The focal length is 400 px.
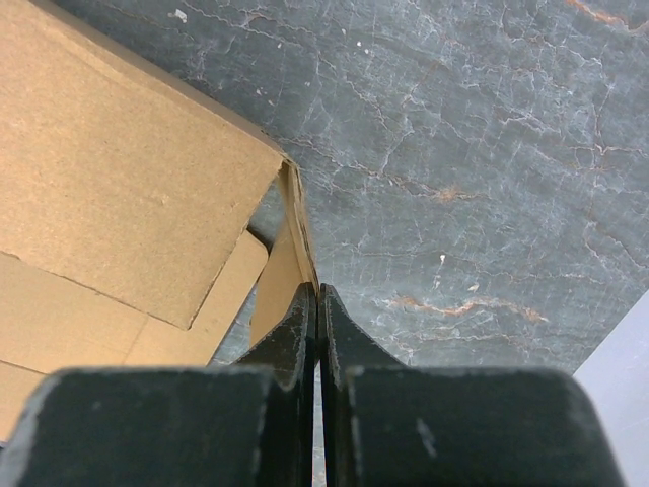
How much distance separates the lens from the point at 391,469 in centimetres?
2.9

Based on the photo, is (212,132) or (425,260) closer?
(212,132)

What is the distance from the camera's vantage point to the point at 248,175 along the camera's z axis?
0.426 feet

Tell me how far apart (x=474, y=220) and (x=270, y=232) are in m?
0.174

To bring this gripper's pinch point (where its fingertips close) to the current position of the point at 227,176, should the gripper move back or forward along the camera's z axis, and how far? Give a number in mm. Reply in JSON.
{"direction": "back", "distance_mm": 19}

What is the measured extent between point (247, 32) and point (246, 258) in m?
0.155

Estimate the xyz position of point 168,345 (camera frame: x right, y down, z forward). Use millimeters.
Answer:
(-123, 81, 315)

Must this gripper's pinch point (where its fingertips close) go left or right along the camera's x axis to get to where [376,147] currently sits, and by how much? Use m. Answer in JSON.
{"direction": "right", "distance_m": 0.043}

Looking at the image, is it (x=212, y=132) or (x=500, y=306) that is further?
(x=500, y=306)

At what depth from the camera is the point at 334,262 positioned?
0.324 metres

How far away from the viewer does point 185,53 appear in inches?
9.93

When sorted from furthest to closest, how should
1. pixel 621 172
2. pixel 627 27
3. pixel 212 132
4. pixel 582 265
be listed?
pixel 582 265
pixel 621 172
pixel 627 27
pixel 212 132

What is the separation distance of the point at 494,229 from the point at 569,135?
10.0cm

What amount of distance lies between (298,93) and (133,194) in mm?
174

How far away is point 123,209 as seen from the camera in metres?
0.133

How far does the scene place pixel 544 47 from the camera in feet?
0.993

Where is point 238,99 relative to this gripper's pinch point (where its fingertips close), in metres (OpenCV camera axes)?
(-0.055, -0.116, 0.119)

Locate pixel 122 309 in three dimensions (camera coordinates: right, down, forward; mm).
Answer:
(-153, 50, 301)

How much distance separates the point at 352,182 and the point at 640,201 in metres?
0.288

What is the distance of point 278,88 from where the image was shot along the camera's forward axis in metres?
0.271

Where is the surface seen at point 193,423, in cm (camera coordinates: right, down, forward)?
(-1.0, 1.4, 3.1)

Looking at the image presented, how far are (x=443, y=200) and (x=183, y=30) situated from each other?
22.6 centimetres

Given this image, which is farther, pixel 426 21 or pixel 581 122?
pixel 581 122

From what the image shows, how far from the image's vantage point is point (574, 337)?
0.413m

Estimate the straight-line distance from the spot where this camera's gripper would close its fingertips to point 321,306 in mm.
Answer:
30

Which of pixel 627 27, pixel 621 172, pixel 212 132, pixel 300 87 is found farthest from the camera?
pixel 621 172

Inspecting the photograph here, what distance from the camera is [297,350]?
0.283 feet
